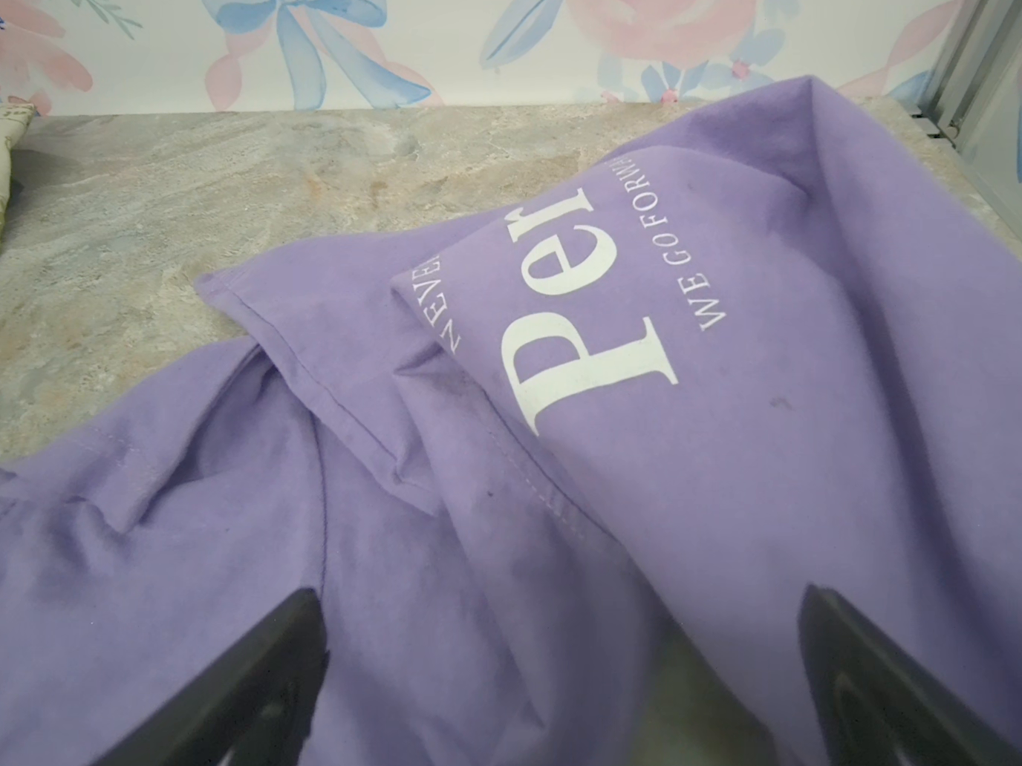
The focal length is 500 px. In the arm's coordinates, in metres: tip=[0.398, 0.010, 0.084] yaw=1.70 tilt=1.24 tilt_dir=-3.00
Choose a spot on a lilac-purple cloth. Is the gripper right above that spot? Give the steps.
Lilac-purple cloth: pixel (713, 382)
Spot straight below the gripper: (563, 670)
Offset right in the image ≈ 0.043 m
Offset up in the image ≈ 0.057 m
Image right, in the arm's axes = (cos(yaw), sin(yaw)) = (cos(1.70), sin(1.70)) = (-0.129, 0.992)
Image up, in the arm's axes = (-sin(yaw), cos(yaw)) = (-0.992, -0.129)
Move = offset right · image right + offset up · image up = 0.043 · (-0.129, 0.992) + 0.057 · (-0.992, -0.129) = (-0.062, 0.035) m
Goal = tip + move = (0.398, 0.010) + (-0.062, 0.035) = (0.336, 0.045) m
Distance to move = √((-0.062)² + 0.035²) = 0.071 m
Lined up (within 0.02 m)? 0.071 ≥ 0.02, so no
